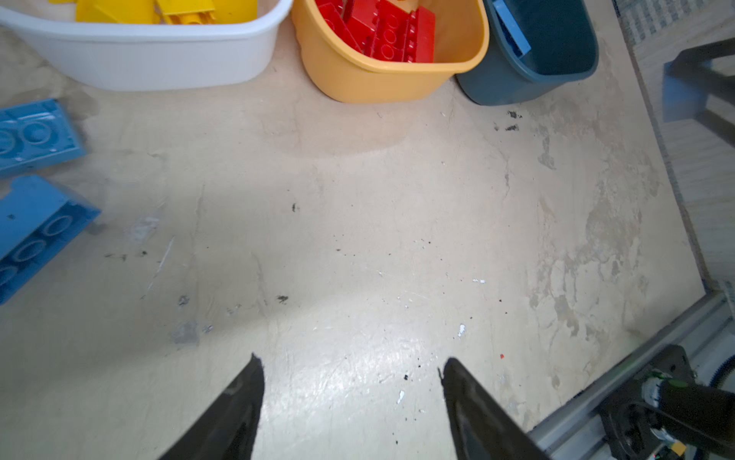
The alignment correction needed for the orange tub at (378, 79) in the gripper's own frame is 0.6 inches right and 3.6 inches up.
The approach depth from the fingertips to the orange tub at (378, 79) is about 5.8 inches.
